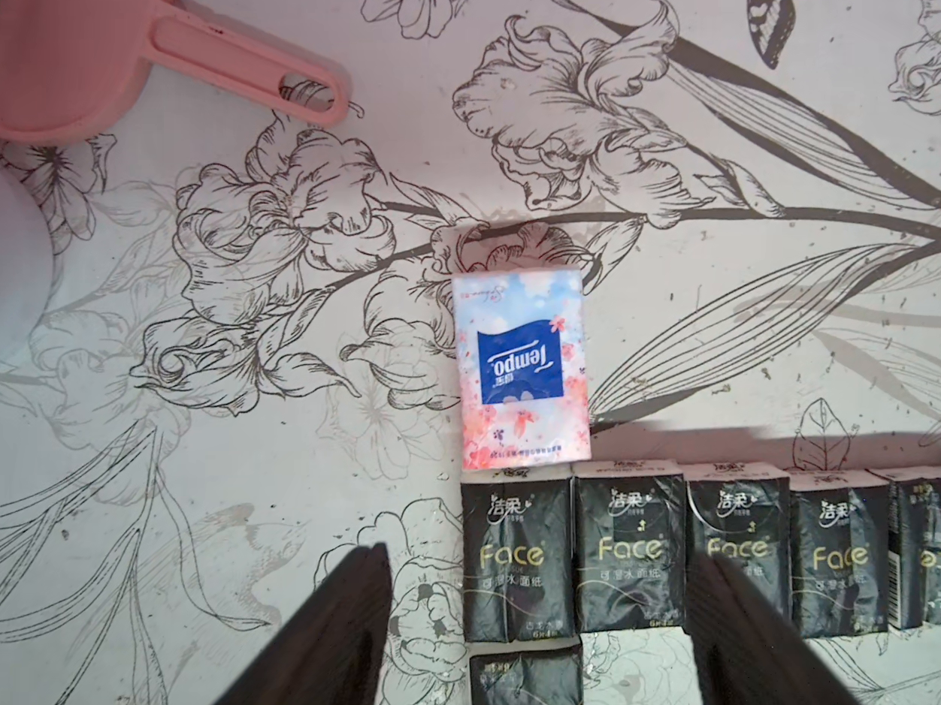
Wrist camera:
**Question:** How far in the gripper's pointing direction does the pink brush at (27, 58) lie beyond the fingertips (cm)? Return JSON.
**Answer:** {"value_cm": 15.6}

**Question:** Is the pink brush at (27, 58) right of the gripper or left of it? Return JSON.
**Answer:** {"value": "left"}

